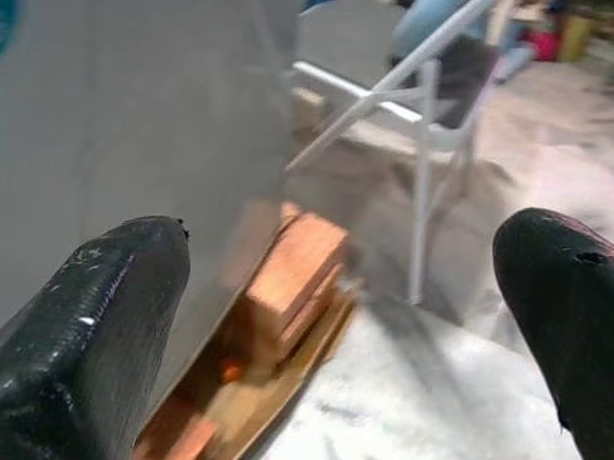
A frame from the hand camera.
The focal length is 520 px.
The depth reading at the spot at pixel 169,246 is 9 cm.
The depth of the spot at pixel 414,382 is 93 cm.
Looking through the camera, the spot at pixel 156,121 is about 40 cm away.
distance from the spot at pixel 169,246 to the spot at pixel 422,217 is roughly 84 cm
